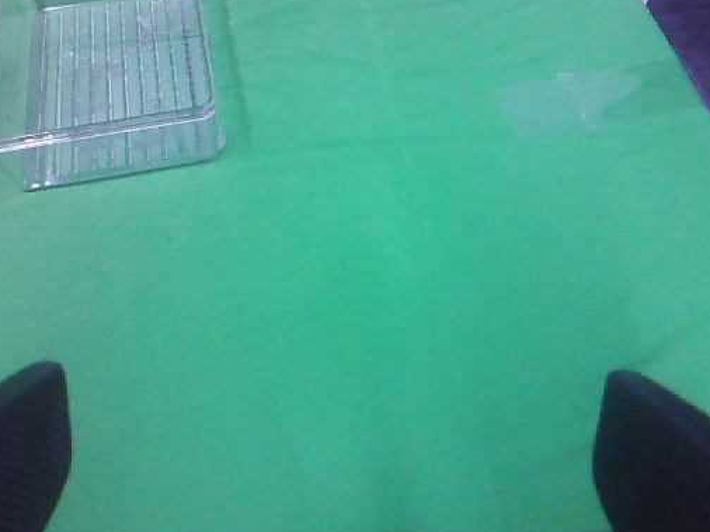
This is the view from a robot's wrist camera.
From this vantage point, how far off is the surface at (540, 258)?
38.5 cm.
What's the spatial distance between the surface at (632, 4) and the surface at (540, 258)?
23.4 cm.
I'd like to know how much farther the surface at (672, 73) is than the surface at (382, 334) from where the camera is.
10.0 cm.
